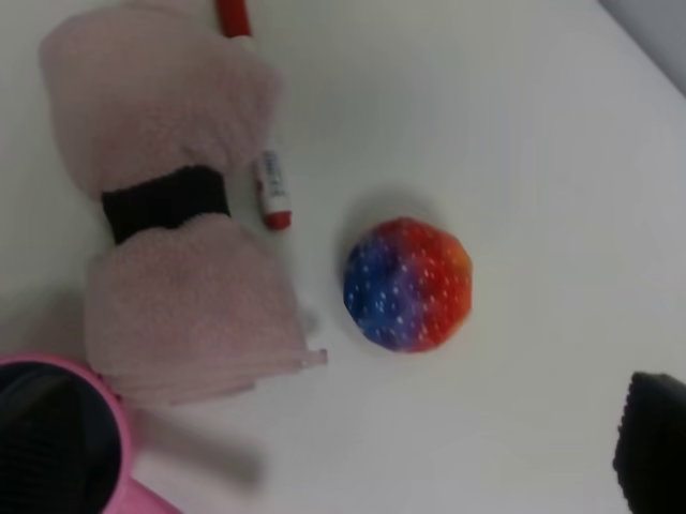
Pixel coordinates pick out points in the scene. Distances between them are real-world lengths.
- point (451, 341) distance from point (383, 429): 6 cm.
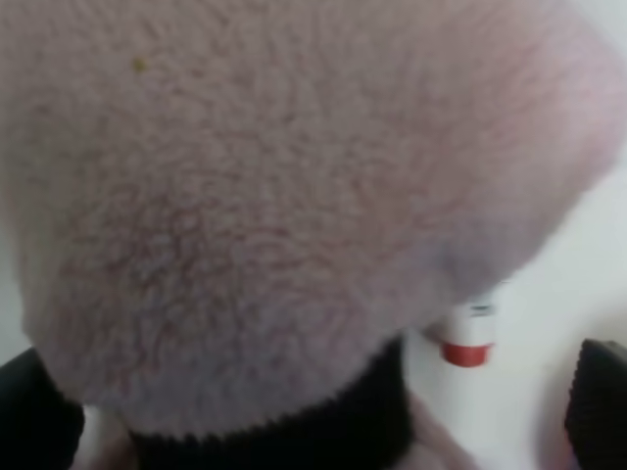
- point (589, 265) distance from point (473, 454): 6 cm.
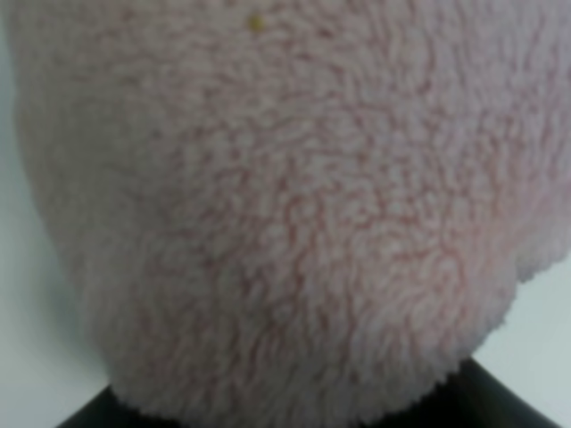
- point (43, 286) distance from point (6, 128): 5 cm.
